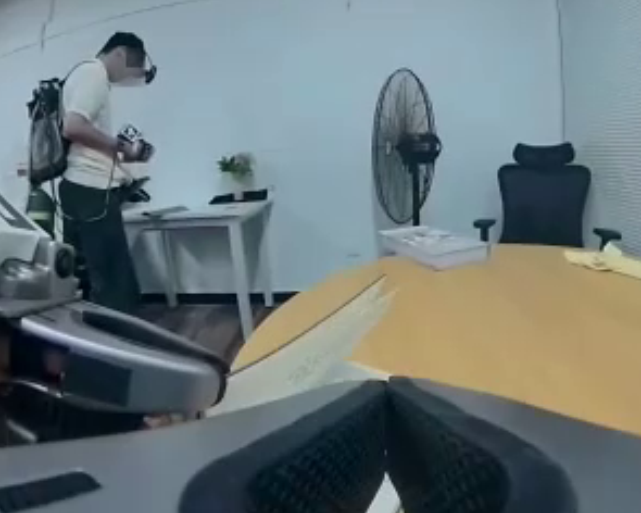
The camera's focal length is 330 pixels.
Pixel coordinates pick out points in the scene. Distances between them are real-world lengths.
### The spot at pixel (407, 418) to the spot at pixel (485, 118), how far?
221.6 cm

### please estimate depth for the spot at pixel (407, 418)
9.5 cm

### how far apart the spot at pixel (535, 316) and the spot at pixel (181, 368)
50.3 cm

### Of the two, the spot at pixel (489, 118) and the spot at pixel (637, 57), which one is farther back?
The spot at pixel (489, 118)

